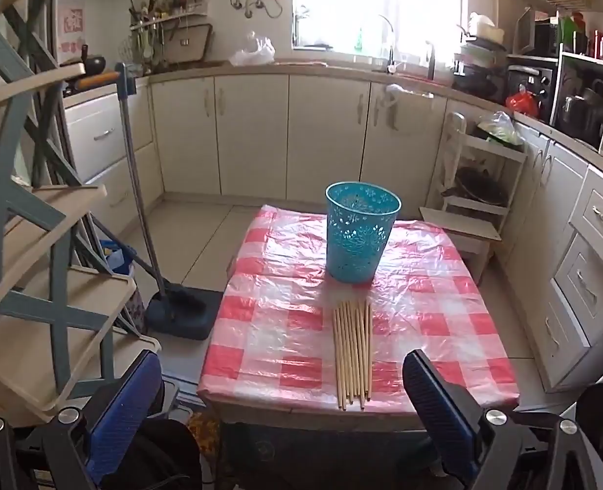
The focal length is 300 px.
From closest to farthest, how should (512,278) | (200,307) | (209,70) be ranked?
1. (200,307)
2. (512,278)
3. (209,70)

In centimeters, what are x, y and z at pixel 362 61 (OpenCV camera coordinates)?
(39.7, -115.0, 160.6)

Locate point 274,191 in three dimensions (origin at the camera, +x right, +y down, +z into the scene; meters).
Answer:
(-0.142, -0.287, 1.602)

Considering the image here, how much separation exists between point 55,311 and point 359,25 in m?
2.020

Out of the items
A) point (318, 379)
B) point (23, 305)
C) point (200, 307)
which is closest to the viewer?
point (23, 305)

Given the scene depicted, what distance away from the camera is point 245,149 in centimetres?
147.6

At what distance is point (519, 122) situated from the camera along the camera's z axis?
3.565ft

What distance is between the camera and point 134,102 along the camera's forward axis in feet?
3.994

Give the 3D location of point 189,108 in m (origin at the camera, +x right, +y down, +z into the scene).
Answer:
(-0.561, -0.717, 1.366)

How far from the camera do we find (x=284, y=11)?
1.454 m

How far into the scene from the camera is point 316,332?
459 millimetres

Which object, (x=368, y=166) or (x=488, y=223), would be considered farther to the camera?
(x=368, y=166)

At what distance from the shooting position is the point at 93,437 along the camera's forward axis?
53 millimetres

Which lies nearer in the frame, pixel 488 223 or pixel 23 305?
pixel 23 305

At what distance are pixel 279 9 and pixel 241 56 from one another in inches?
21.10

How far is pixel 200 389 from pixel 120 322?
0.267m

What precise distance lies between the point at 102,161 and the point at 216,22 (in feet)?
3.939

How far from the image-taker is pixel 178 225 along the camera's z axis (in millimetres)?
1519

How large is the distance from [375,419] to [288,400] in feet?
0.412

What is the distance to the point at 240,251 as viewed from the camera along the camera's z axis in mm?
619

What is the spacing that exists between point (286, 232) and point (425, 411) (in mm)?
611

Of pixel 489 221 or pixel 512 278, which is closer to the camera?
pixel 512 278

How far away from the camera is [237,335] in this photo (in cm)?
43.7
